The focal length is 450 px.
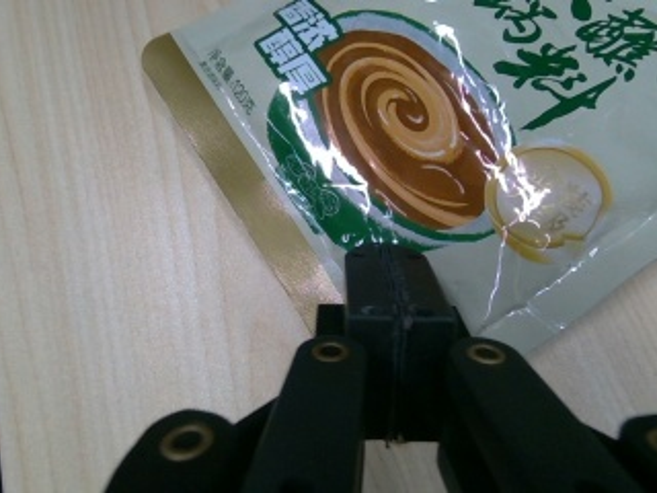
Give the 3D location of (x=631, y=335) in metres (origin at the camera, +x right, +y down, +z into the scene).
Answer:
(0.074, 0.022, 0.107)

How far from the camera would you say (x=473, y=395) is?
61 mm

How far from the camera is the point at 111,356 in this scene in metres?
0.114

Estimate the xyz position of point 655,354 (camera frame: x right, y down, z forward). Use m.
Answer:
(0.079, 0.026, 0.106)

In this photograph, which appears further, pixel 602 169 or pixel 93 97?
pixel 93 97

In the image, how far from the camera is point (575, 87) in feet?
0.369

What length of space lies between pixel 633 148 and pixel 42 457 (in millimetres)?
165

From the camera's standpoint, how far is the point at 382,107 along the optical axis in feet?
0.368

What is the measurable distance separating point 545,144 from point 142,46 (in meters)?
0.123

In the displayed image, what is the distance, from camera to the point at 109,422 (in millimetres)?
110

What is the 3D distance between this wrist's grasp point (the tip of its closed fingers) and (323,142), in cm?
3.5

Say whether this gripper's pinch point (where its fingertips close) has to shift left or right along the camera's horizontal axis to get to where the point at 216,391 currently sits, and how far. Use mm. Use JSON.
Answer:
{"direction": "left", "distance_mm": 38}

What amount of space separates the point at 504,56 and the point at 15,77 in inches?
5.76

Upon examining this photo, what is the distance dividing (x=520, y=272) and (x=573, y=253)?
0.015 m

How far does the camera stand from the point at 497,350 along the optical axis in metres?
0.071

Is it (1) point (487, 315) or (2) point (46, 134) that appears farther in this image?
(2) point (46, 134)

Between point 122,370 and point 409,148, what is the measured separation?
9.1 centimetres

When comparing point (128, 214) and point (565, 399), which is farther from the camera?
point (128, 214)

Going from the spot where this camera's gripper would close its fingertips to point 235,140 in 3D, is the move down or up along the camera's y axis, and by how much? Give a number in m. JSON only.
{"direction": "up", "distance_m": 0.035}

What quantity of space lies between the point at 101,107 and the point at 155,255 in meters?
0.052

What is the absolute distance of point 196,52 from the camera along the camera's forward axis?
125 millimetres

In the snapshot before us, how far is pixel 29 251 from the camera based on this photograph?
0.124 metres

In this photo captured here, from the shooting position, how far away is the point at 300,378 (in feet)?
0.214

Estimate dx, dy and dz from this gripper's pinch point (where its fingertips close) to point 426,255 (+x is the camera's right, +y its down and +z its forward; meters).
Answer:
(0.011, -0.004, -0.015)

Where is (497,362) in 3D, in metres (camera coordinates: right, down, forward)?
(0.026, 0.018, 0.068)
